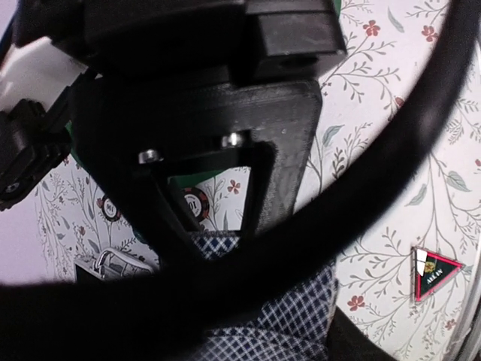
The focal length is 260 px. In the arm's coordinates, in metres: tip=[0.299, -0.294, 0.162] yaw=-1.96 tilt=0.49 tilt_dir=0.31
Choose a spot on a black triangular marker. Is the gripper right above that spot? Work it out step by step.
Black triangular marker: pixel (434, 268)
Going straight down, the gripper lands at: (293, 218)
Offset right in the picture ≈ 0.152 m
Offset up in the picture ≈ -0.047 m
Picture right, in the arm's axes = (cos(yaw), sin(yaw)) = (cos(-1.96), sin(-1.96)) = (-0.379, -0.925)
Picture up, in the arm's axes = (-sin(yaw), cos(yaw)) = (0.925, -0.379)
Move = offset right × picture right + offset up × picture up = 0.152 × (-0.379, -0.925) + (-0.047) × (0.925, -0.379) = (-0.101, -0.123) m
Target = tip + move = (0.299, -0.294) + (-0.101, -0.123) = (0.198, -0.417) m
Distance to move = √((-0.101)² + (-0.123)²) = 0.159 m
Lined up (within 0.02 m)? 0.159 ≥ 0.02, so no
